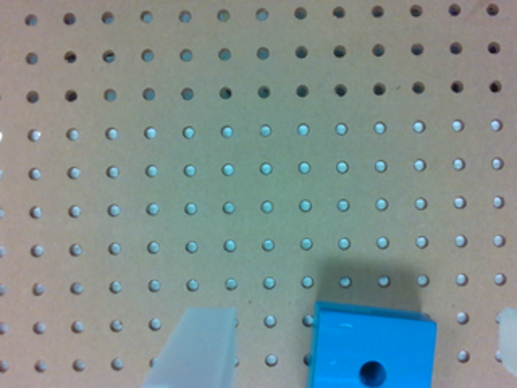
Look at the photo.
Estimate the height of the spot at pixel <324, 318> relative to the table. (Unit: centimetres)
2.9 centimetres

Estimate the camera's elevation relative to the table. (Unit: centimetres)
32.0 centimetres

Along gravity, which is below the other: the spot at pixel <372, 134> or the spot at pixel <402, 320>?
The spot at pixel <372, 134>

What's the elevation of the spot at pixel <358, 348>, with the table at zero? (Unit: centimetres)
2.9 centimetres

